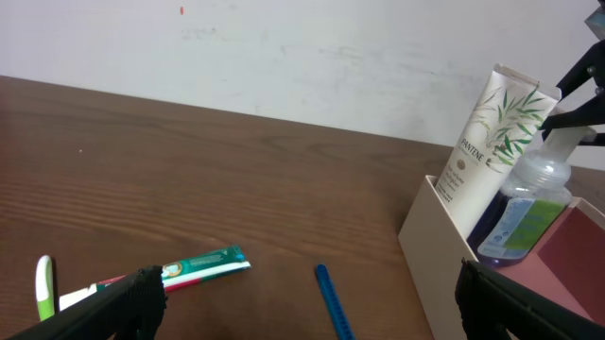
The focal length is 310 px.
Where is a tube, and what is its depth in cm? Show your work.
Location: (517, 100)
Edges: (445, 205), (530, 78)
Apparent size = √((530 - 445)² + (205 - 78)²) = 153 px
Physical size ≈ 12.4 cm
Depth = focal length × physical size / apparent size = 310 × 12.4 / 153 = 25.1 cm
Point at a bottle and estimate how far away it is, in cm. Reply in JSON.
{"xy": [532, 198], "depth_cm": 27.3}
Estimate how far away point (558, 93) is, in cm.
21.1
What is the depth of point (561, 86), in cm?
25.0
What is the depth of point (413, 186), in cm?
48.0
